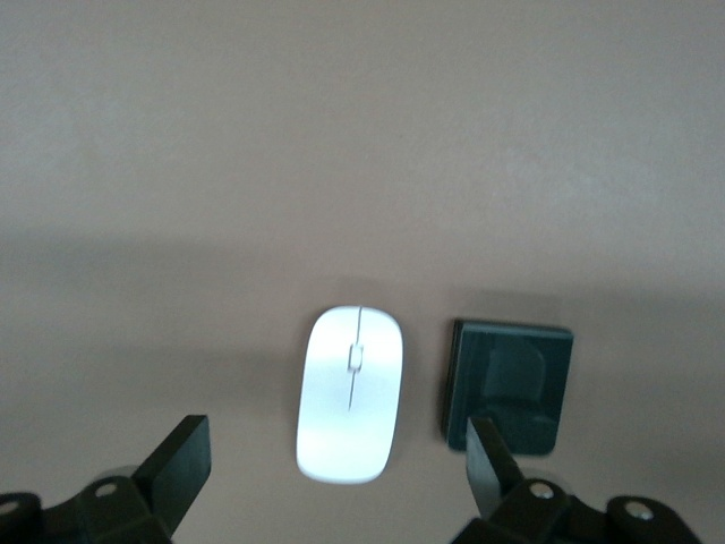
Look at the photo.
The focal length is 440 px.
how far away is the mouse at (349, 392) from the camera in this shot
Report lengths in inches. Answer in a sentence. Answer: The distance between the lens and the mouse at (349, 392) is 9.9 inches.
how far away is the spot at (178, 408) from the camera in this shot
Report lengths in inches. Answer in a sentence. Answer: The distance between the lens and the spot at (178, 408) is 10.7 inches.
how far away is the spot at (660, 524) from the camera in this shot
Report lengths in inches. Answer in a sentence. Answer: The distance between the lens and the spot at (660, 524) is 3.6 inches.
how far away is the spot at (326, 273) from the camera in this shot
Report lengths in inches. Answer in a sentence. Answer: The distance between the lens and the spot at (326, 273) is 10.5 inches.
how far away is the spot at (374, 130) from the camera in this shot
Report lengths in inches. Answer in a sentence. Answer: The distance between the lens and the spot at (374, 130) is 10.1 inches.
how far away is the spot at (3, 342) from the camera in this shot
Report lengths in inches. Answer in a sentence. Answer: The distance between the lens and the spot at (3, 342) is 10.2 inches.
